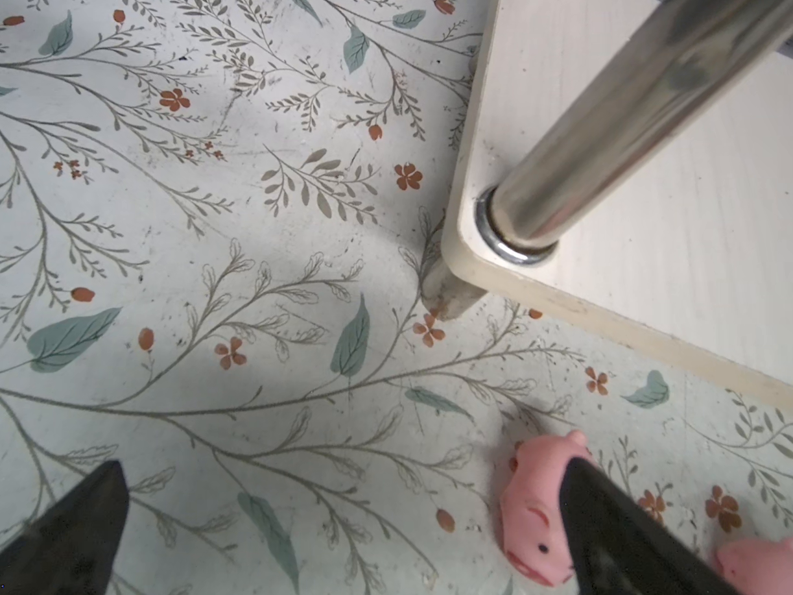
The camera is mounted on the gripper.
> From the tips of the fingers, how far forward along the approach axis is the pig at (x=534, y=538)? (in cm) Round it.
3
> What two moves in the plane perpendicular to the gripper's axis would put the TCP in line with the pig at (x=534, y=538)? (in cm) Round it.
right by 7 and down by 7
